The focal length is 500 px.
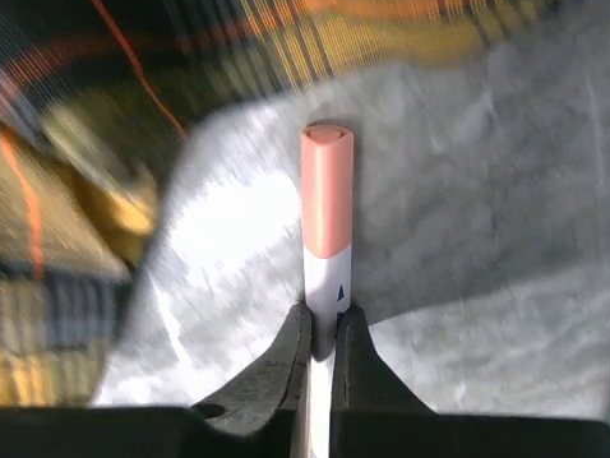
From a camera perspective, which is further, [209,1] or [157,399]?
[157,399]

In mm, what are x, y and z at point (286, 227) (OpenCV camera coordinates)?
(-5, 0, 136)

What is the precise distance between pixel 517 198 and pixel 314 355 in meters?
0.064

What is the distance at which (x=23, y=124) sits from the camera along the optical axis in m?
0.086

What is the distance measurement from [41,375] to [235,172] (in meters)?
0.081

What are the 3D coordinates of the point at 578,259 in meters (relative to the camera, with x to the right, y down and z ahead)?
(0.073, 0.008, 0.127)

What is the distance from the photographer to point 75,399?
0.156 metres

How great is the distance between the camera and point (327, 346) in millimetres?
108

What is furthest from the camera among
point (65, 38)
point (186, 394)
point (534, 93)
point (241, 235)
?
point (186, 394)

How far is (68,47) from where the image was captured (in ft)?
0.274

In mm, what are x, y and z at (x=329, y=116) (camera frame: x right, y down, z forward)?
(6, -26, 118)

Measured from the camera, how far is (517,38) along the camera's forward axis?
0.102 metres

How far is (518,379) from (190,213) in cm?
11.2

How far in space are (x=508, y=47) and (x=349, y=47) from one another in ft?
0.110

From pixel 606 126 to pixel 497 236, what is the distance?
3.6cm

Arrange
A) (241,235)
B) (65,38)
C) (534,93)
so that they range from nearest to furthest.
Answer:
(65,38), (534,93), (241,235)

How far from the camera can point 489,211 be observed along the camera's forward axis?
0.124 metres

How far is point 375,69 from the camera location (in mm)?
110

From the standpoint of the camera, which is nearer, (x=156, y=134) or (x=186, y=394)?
(x=156, y=134)

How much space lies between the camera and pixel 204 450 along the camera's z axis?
38 millimetres

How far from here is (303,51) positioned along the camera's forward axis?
0.353ft

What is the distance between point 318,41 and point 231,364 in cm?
10.9

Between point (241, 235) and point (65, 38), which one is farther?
point (241, 235)
